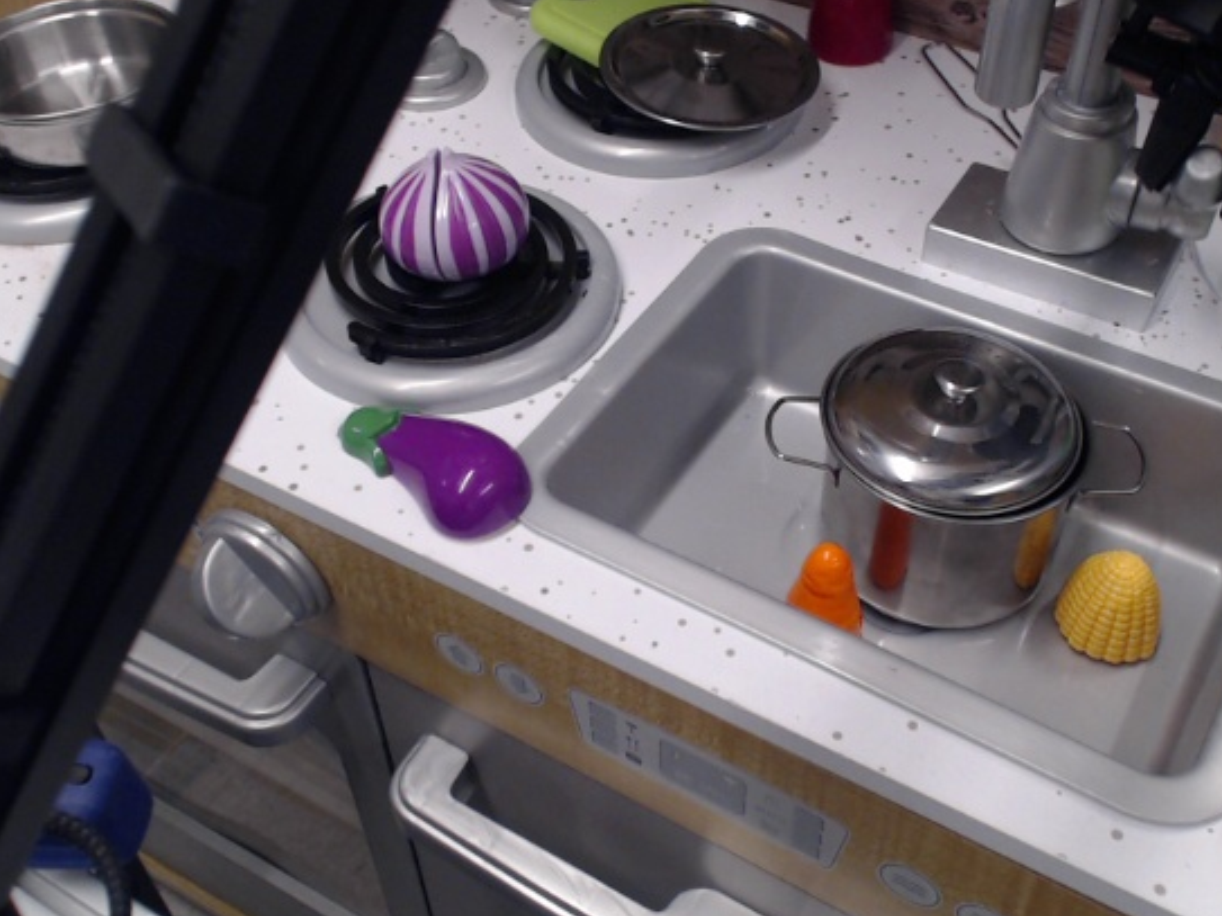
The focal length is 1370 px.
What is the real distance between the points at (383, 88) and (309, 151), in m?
0.011
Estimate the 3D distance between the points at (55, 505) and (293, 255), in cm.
4.0
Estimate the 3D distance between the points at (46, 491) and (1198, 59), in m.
0.380
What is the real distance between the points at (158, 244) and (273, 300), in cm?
1.5
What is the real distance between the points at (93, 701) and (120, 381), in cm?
5.0
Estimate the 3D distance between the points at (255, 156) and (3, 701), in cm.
7.7
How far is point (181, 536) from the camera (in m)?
0.175
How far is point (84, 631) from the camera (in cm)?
17.3
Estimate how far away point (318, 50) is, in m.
0.150
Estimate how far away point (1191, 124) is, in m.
0.440
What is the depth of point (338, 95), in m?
0.155
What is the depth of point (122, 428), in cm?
16.0
